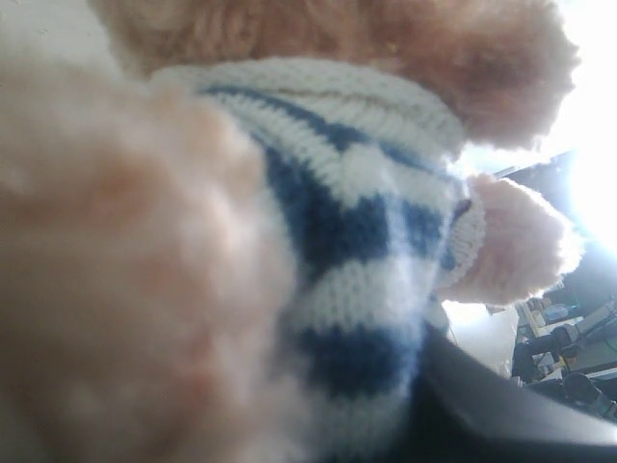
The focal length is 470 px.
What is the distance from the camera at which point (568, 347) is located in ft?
5.354

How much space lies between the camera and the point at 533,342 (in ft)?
5.608

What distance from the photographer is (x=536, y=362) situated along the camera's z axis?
1.687 m

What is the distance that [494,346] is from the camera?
1.219 meters
